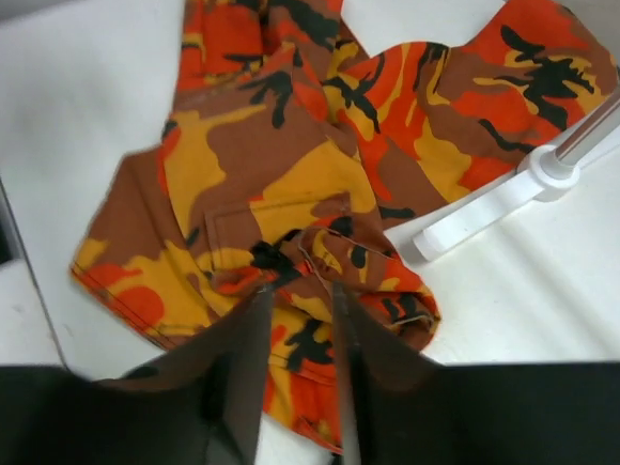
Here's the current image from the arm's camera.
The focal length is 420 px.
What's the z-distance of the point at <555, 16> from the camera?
0.502 m from the camera.

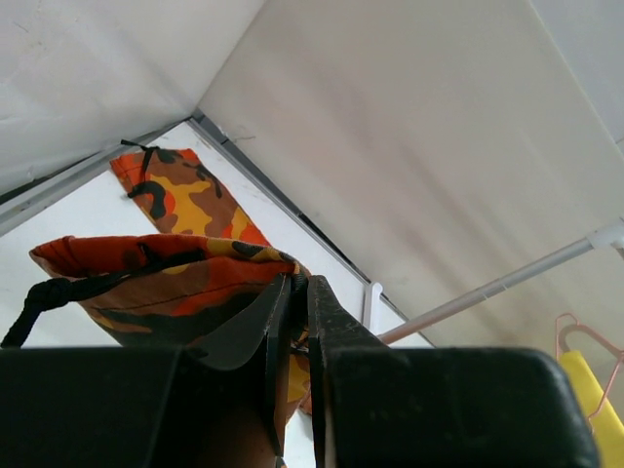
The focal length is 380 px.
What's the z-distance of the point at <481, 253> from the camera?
0.849 m from the camera.

